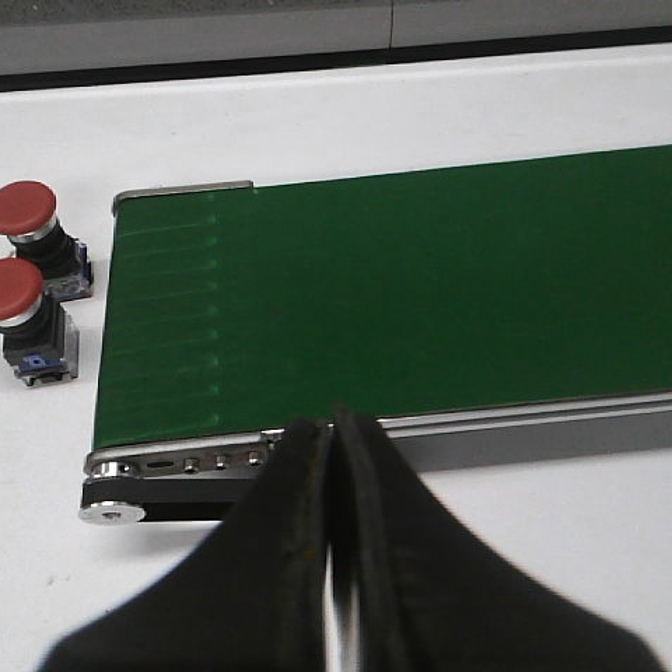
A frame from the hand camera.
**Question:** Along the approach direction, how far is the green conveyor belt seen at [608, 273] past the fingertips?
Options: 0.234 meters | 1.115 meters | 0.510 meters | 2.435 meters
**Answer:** 0.234 meters

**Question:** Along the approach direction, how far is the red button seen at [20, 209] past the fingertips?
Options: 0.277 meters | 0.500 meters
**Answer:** 0.277 meters

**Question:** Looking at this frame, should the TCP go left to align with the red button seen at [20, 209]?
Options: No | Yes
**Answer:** Yes

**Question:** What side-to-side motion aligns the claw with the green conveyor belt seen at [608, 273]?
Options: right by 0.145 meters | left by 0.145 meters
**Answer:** right by 0.145 meters

